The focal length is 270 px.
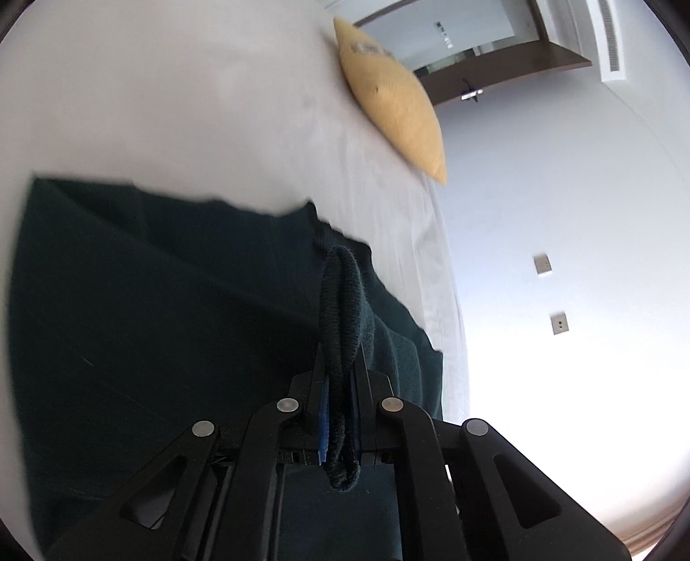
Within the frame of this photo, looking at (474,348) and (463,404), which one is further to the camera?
(474,348)

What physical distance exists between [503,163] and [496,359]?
1291mm

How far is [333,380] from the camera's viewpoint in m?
0.097

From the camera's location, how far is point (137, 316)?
0.380ft

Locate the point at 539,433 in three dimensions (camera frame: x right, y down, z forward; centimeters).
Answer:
(109.1, 85.3, 107.9)

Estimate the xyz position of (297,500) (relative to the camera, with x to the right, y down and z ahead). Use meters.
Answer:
(-0.034, 0.161, 0.153)

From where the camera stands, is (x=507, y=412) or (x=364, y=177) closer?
(x=364, y=177)

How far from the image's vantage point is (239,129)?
22.9cm

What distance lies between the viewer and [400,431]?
67mm

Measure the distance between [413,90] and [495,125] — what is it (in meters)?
1.700

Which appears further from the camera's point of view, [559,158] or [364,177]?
[559,158]

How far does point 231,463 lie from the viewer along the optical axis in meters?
0.060

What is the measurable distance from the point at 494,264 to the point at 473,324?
38.4 cm

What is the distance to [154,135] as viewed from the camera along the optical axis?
15.1 centimetres

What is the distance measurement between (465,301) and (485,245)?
37.1cm

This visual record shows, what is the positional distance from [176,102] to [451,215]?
1772 mm

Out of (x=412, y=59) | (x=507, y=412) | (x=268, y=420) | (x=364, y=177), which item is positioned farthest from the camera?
(x=412, y=59)

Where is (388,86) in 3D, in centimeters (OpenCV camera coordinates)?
(8.7, -38.1, 44.1)

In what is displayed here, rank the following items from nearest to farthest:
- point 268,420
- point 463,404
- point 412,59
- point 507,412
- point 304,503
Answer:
point 268,420, point 304,503, point 463,404, point 507,412, point 412,59

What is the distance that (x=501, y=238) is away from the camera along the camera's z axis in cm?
148.3

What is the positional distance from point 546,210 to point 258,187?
1.763 m

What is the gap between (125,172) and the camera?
0.426 feet

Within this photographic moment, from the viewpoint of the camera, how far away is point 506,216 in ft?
4.883
